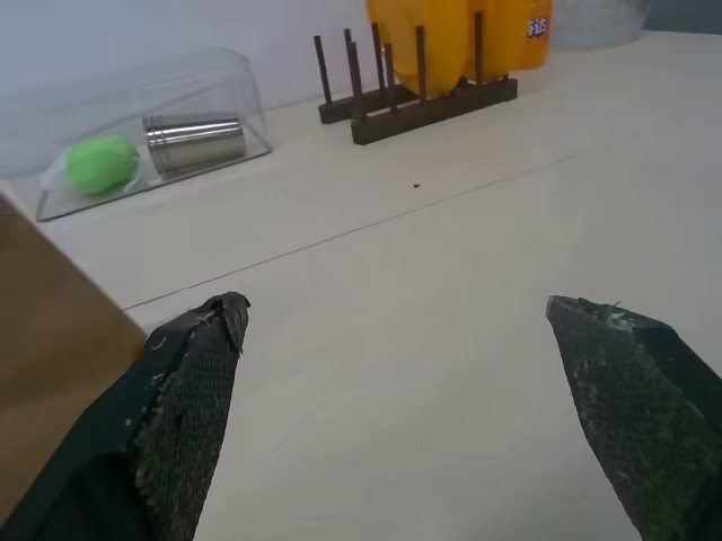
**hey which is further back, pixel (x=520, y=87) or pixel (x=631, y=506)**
pixel (x=520, y=87)

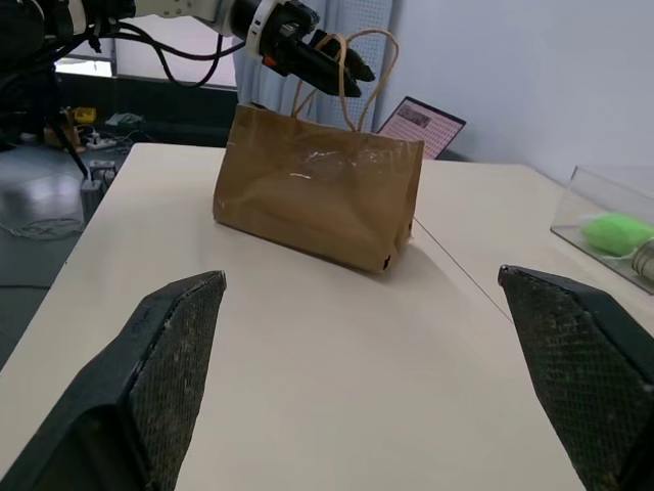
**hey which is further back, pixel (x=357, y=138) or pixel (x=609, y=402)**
pixel (x=357, y=138)

